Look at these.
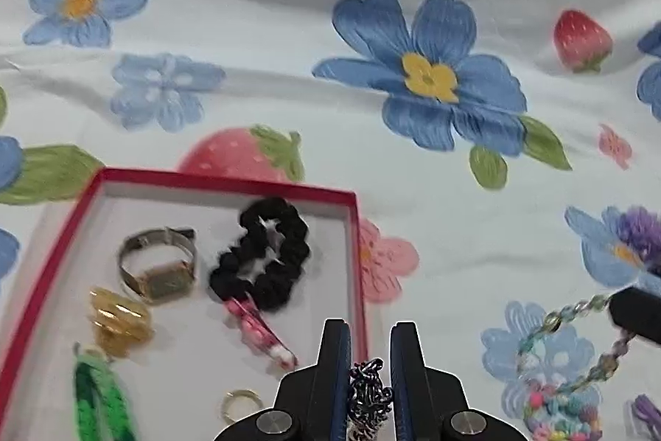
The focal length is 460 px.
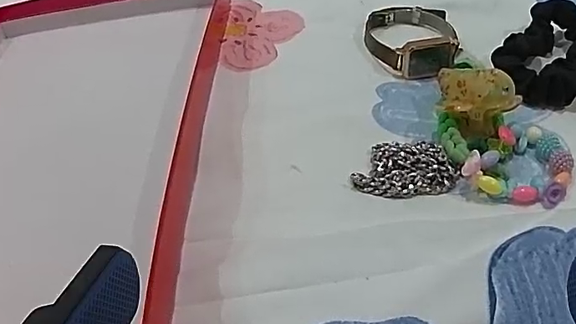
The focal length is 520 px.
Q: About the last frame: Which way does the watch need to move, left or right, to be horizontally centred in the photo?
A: Left.
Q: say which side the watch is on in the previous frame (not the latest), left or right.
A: Left.
